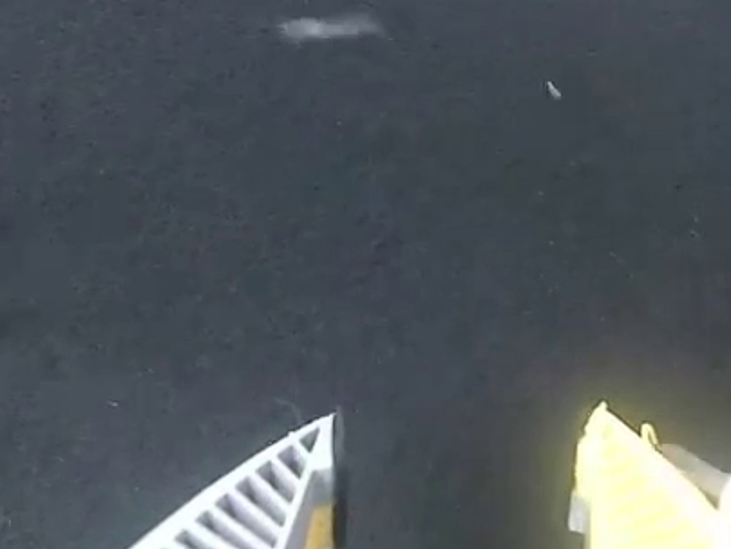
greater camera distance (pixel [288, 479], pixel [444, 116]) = pixel [444, 116]
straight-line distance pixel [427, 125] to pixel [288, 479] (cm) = 16.3
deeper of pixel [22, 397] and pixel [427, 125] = pixel [427, 125]
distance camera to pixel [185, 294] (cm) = 22.7
